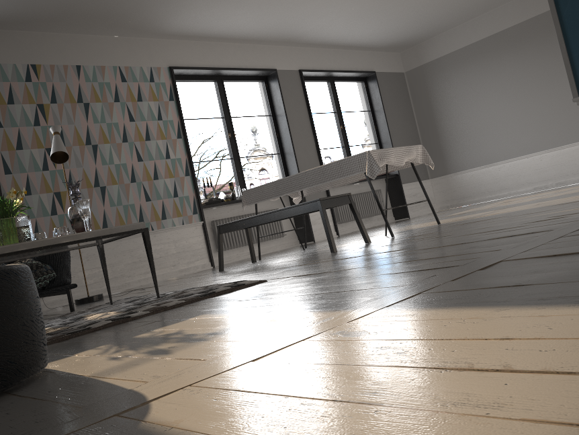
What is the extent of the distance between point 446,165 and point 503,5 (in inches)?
110

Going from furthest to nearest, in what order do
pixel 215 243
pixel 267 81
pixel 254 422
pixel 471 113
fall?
1. pixel 471 113
2. pixel 267 81
3. pixel 215 243
4. pixel 254 422

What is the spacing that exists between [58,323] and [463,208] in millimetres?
6987

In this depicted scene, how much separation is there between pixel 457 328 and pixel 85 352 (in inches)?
54.6

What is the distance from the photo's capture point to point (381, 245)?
4369 mm

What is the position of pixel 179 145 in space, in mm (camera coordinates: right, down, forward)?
(-1394, -908, 7458)

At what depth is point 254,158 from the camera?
48299 mm

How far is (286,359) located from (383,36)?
9071mm

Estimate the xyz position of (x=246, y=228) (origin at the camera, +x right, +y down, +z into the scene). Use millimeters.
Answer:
(-455, 118, 6252)

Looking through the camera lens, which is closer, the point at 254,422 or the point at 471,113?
the point at 254,422

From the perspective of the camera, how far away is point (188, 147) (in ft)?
24.6

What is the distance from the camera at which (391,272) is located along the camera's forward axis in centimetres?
244

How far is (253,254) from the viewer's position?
248 inches

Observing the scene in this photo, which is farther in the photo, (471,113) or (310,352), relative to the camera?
(471,113)

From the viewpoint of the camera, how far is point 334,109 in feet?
32.1

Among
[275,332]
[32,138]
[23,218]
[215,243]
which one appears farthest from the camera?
[215,243]

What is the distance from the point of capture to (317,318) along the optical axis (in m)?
1.70

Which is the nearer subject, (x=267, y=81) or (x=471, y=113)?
(x=267, y=81)

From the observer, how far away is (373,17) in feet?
28.0

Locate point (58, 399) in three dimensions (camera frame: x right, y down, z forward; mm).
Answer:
(-524, 412, 1369)

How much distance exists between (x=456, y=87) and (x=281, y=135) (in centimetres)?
342

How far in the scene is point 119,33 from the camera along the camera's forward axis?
23.1 ft

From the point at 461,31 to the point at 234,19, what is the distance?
4418 millimetres
